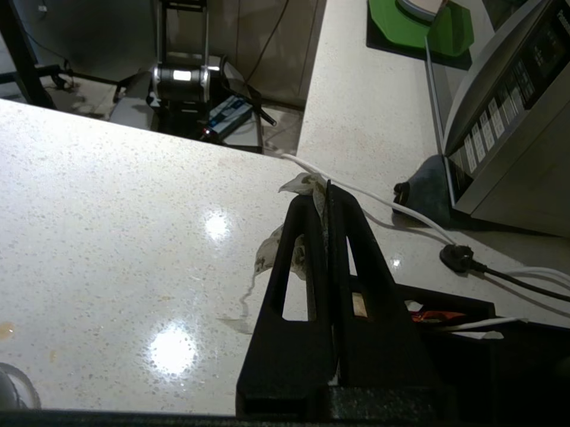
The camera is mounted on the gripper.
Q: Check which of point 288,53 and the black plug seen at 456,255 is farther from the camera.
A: point 288,53
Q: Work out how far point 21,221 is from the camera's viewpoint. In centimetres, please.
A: approximately 45.3 centimetres
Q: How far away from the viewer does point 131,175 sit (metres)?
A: approximately 0.514 metres
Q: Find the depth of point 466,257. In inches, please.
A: approximately 19.1 inches
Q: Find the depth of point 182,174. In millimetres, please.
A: approximately 526 millimetres
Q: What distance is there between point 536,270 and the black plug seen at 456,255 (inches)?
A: approximately 4.8 inches
